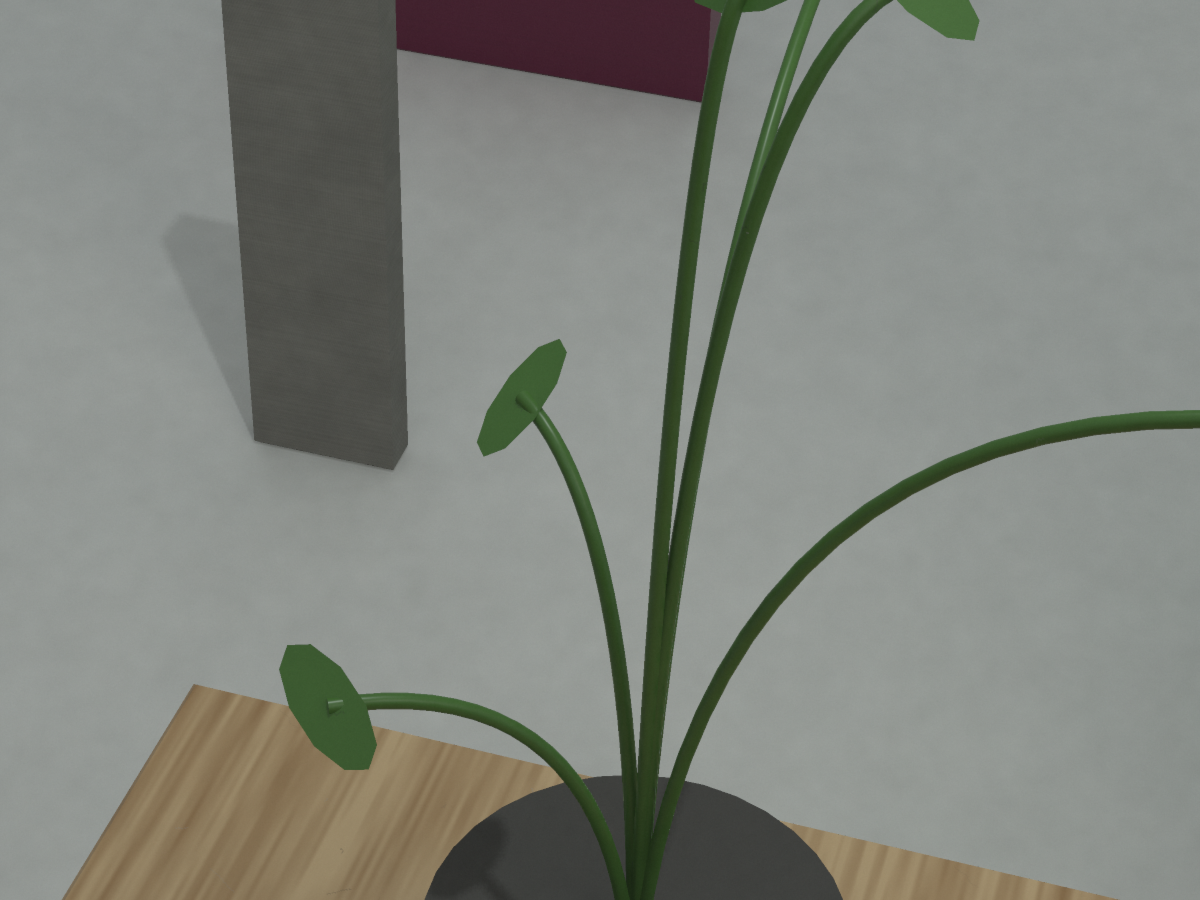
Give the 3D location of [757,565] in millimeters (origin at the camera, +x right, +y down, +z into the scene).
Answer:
(130, 95, 2185)

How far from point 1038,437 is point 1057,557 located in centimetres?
165.7

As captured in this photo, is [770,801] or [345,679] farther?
[770,801]

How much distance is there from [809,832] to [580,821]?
162mm

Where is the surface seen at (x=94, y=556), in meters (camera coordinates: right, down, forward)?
(-0.416, 0.088, 2.175)

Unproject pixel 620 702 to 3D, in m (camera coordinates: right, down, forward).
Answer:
(0.005, 0.064, 0.669)

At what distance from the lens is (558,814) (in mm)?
745

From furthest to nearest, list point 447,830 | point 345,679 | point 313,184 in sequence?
1. point 313,184
2. point 447,830
3. point 345,679

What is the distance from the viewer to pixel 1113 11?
2927mm

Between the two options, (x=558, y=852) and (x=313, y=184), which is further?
(x=313, y=184)

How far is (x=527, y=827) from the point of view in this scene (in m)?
0.741

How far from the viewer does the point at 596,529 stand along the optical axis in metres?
0.652

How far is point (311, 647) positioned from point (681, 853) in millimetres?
149

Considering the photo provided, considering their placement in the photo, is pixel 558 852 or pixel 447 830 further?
pixel 447 830

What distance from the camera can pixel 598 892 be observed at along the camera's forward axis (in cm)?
72.3

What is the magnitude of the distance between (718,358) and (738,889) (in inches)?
7.46

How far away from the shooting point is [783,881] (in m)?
0.728

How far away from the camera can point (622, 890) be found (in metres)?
0.698

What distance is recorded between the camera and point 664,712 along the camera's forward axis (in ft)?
2.222

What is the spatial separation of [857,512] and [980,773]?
1.440 metres

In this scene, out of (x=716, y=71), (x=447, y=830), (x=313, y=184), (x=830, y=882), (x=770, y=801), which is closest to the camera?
(x=716, y=71)

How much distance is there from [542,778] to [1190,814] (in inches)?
46.45

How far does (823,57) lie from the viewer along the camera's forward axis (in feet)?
1.850
